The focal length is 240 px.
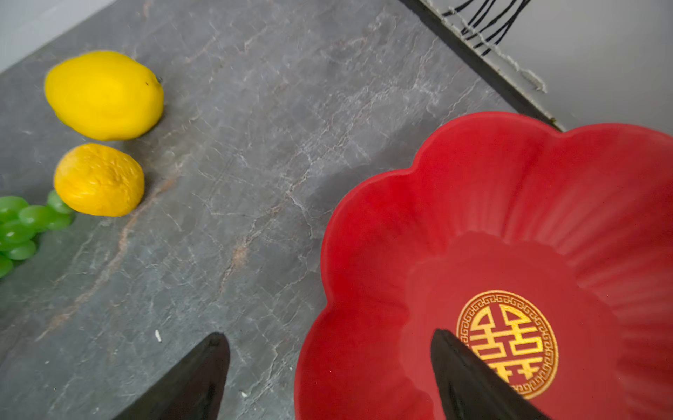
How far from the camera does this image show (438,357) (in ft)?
0.293

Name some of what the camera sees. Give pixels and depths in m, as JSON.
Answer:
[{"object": "fruit bowl", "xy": [510, 182], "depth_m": 0.160}]

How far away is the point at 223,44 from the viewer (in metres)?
0.258

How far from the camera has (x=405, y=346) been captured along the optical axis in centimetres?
16.2

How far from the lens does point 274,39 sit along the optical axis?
0.250 metres

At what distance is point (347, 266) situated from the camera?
0.482 feet

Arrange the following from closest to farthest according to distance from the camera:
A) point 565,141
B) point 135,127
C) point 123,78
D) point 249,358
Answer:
1. point 565,141
2. point 249,358
3. point 123,78
4. point 135,127

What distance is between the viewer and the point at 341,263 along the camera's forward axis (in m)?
0.144

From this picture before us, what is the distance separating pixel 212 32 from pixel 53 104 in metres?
0.160

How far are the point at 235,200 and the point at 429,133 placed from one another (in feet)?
0.579

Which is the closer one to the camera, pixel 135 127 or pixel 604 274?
pixel 604 274

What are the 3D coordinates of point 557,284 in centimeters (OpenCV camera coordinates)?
(15.5, 4.8, 16.0)

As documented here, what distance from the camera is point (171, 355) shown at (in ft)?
0.592

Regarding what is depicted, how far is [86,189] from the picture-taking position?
17.7 centimetres

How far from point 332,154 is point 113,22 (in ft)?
1.093

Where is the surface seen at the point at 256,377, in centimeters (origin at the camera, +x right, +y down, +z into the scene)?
(-5.2, 11.4, 16.9)

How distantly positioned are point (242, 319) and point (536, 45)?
0.331 m

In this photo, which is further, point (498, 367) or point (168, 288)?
point (168, 288)
